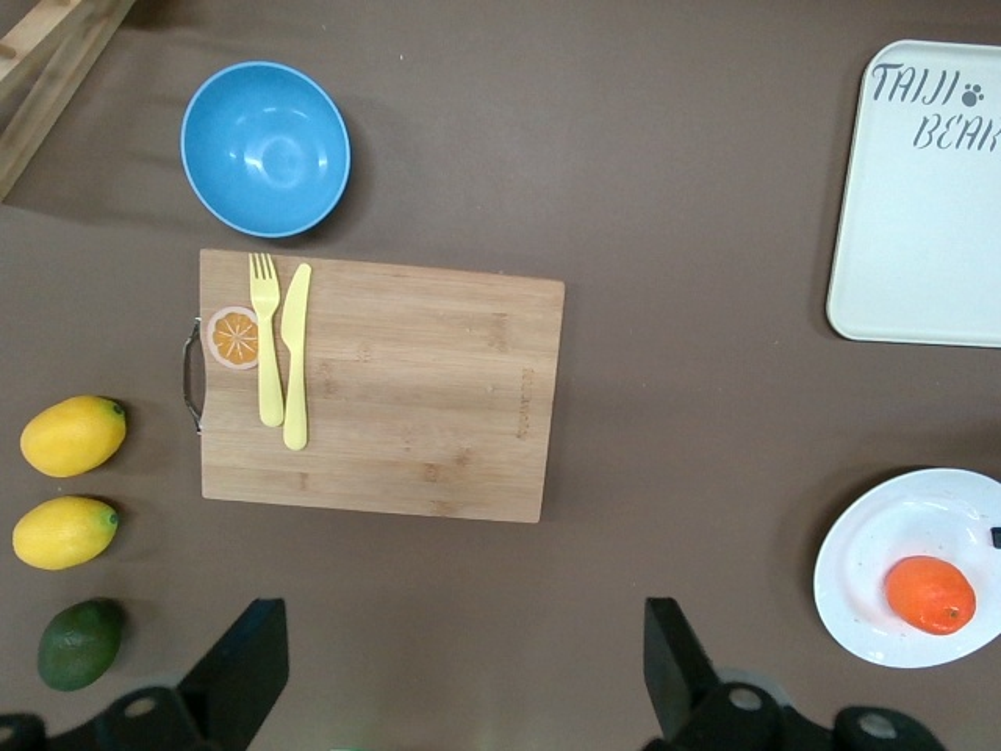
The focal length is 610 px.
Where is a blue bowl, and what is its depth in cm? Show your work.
Position in the image: (266, 149)
Endpoints: (207, 207), (323, 91)
Size in pixels = sqrt((323 - 207)**2 + (207 - 91)**2) = 164 px
Physical size ~ 13.5 cm
Depth = focal length * physical size / size in pixels = 610 * 13.5 / 164 = 50.2 cm
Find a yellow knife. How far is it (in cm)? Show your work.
Position in the image: (293, 313)
Endpoints: (292, 449), (296, 271)
Size in pixels = sqrt((296 - 292)**2 + (449 - 271)**2) = 178 px
Physical size ~ 16.7 cm
Depth = focal length * physical size / size in pixels = 610 * 16.7 / 178 = 57.2 cm
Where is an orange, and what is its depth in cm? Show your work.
Position in the image: (929, 593)
Endpoints: (904, 621), (957, 568)
Size in pixels = sqrt((957 - 904)**2 + (621 - 568)**2) = 75 px
Physical size ~ 7.4 cm
Depth = focal length * physical size / size in pixels = 610 * 7.4 / 75 = 60.2 cm
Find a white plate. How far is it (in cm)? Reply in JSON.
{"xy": [929, 512], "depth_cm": 62.5}
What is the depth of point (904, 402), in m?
0.60
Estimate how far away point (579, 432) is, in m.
0.60
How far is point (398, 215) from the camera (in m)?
0.55
